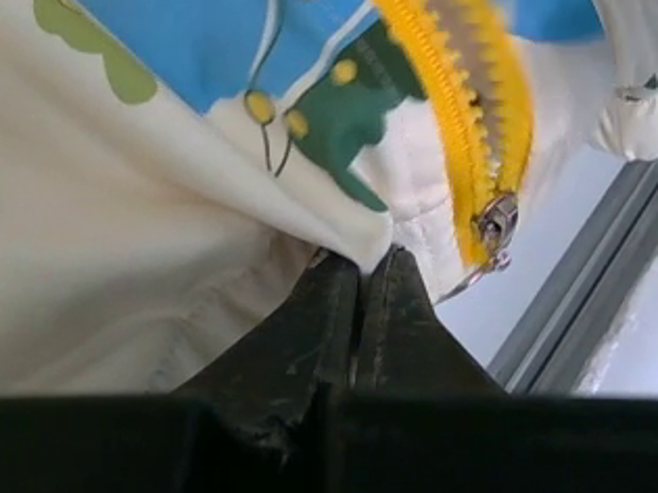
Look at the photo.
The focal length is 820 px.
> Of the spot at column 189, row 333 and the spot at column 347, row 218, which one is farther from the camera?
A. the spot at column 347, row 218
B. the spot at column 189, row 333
B. the spot at column 189, row 333
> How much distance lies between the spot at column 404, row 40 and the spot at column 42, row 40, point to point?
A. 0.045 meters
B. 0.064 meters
B. 0.064 meters
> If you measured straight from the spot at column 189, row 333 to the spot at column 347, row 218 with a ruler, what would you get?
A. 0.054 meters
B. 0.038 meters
A. 0.054 meters
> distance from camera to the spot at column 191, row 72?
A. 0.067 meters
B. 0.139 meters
B. 0.139 meters
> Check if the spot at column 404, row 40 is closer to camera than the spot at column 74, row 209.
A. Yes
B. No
A. Yes
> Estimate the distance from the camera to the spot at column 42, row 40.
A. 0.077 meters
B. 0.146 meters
B. 0.146 meters
